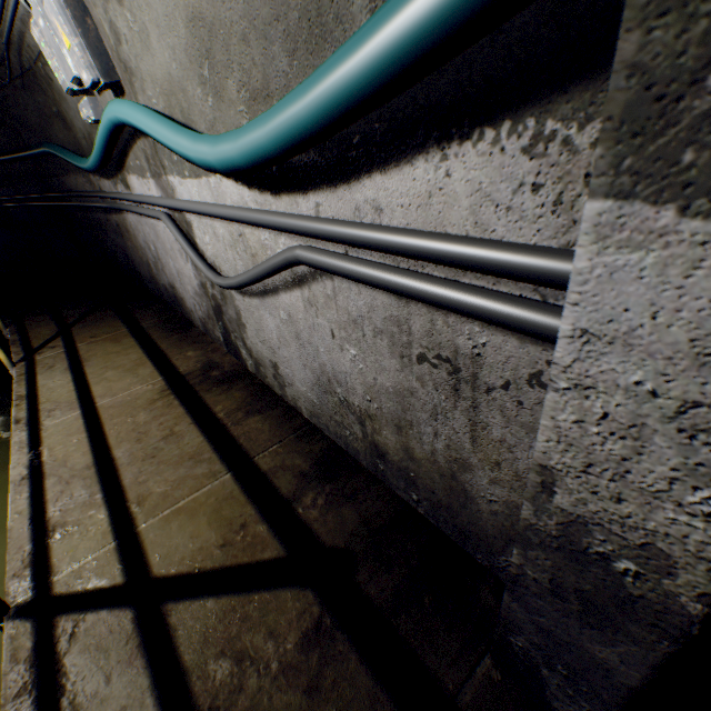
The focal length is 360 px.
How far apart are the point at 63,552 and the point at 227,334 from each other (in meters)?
1.57

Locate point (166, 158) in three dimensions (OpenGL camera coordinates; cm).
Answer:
(-110, 115, -207)

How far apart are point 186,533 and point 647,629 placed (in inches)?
60.9

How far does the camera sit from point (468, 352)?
93cm

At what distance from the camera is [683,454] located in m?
0.44

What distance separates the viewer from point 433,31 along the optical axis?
1.68 feet

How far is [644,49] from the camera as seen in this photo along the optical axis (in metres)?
0.32

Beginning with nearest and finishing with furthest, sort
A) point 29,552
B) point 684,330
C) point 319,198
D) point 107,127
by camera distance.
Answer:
point 684,330, point 319,198, point 29,552, point 107,127

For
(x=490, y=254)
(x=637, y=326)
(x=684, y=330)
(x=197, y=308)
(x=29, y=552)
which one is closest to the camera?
(x=684, y=330)

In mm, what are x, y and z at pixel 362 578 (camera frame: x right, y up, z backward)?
(26, -808, -1289)

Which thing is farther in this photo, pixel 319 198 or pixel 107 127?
pixel 107 127

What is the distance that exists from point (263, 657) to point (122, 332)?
10.7 feet

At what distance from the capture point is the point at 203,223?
206cm

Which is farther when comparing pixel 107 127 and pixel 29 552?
pixel 107 127

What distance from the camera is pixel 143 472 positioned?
6.03 feet

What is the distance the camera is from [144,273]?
4152 mm

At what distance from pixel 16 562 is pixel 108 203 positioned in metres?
3.26

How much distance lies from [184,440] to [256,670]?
1240 millimetres

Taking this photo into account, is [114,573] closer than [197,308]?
Yes

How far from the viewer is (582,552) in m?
0.63

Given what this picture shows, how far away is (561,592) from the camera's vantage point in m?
0.71

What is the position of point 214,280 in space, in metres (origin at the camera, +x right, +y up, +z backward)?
(-0.79, 0.42, -2.00)

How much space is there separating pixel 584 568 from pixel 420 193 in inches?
32.5
